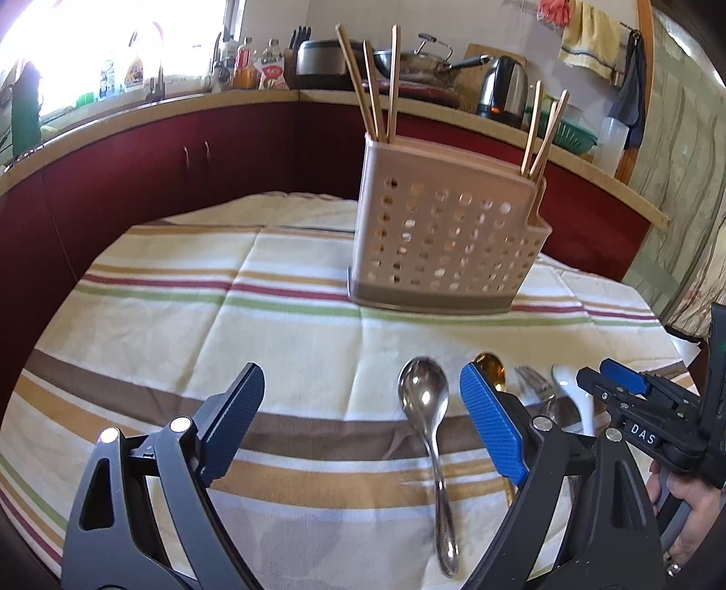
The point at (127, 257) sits 27cm from the camera.
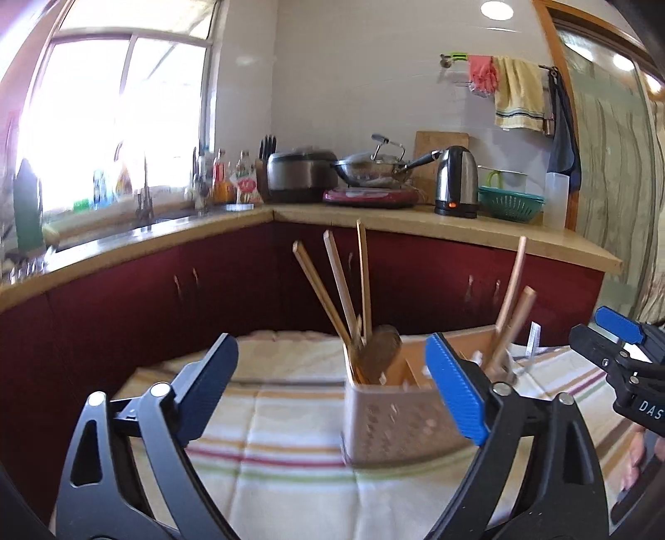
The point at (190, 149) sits 113cm from the camera.
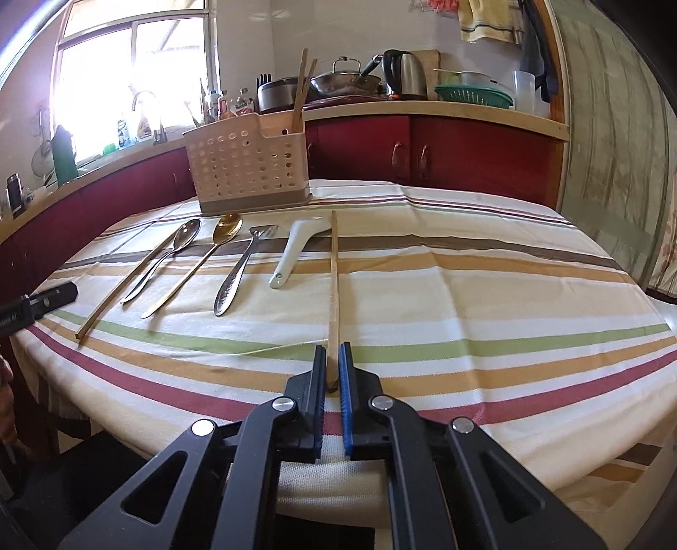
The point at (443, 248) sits 22cm from the camera.
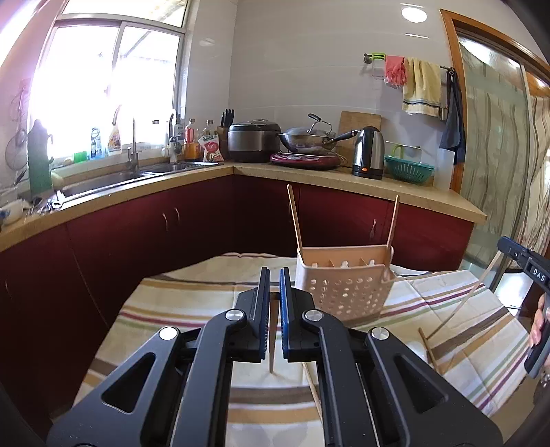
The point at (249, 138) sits 106cm from the camera.
